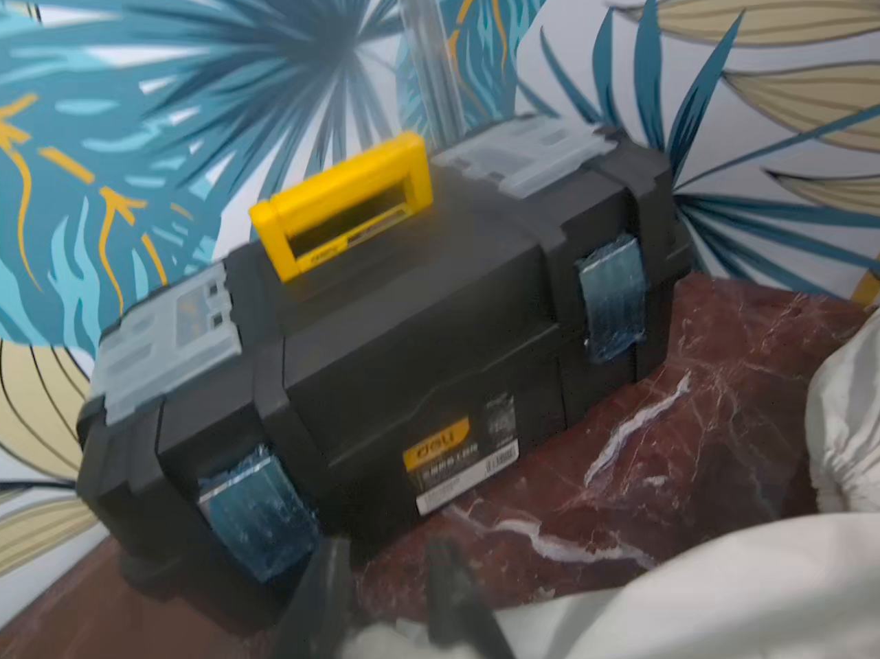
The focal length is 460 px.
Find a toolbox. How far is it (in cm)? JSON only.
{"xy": [442, 301], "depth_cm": 26.9}
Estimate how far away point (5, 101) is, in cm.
35.2
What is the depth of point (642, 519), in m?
0.304
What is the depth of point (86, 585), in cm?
40.6
